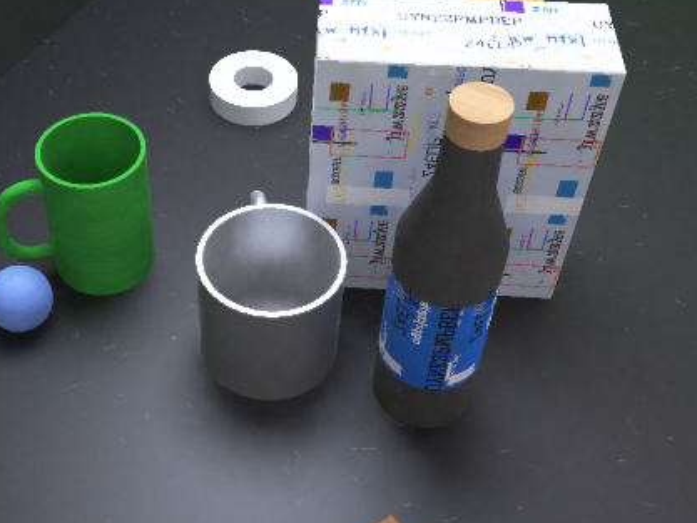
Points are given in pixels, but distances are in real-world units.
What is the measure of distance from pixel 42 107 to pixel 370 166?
0.321 m

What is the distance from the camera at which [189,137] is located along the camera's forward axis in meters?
0.812

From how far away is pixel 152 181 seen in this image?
0.778 metres

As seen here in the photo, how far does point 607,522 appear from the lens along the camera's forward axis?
2.053 feet

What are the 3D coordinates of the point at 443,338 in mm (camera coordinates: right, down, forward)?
(51, 42, 589)

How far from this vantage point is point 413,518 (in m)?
0.616

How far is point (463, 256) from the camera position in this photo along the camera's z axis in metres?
0.546

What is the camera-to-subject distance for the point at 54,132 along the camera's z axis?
0.662 m

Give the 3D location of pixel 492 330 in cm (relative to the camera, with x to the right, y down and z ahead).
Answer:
(9.3, 4.4, 71.0)

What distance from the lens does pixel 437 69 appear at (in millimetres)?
585

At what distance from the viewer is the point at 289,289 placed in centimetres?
71.0

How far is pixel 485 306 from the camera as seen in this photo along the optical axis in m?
0.581

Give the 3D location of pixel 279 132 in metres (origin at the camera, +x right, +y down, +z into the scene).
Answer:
(-0.053, -0.100, 0.823)

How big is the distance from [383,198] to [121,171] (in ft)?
0.595

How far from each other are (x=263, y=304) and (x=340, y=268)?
8.8cm
